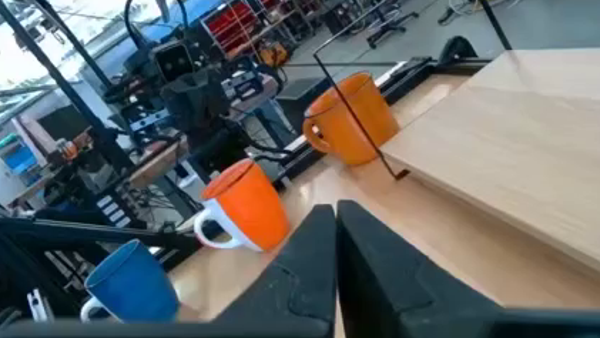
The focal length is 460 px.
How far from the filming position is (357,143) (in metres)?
0.642

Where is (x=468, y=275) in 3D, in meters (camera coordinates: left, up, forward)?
(-0.128, -0.081, 0.359)

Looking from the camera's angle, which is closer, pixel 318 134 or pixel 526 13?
pixel 318 134

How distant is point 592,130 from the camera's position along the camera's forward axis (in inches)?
13.36

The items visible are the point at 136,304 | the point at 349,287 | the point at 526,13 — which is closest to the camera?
the point at 349,287

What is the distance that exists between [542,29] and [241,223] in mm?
2921

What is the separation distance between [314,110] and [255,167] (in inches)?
6.21

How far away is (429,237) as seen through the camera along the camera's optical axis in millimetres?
426

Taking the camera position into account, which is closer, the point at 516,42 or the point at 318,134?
the point at 318,134

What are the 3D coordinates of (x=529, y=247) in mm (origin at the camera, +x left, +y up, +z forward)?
(-168, -57, 345)

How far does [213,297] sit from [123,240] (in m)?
0.246

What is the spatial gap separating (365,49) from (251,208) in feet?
12.686

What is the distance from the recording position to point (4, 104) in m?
4.092

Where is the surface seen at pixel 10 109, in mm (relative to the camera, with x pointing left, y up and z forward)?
(2637, 545, 4106)

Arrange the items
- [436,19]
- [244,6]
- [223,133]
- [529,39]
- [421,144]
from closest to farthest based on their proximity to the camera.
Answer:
[421,144] < [223,133] < [529,39] < [436,19] < [244,6]

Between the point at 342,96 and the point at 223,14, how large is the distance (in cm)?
426.6

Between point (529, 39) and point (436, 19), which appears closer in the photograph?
point (529, 39)

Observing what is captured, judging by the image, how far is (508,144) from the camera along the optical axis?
38.9 cm

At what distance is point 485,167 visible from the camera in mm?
383

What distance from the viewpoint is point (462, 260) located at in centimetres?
37.7

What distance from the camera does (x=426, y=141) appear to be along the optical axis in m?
0.485

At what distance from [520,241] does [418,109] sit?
36.4 centimetres

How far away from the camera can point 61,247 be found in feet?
2.345
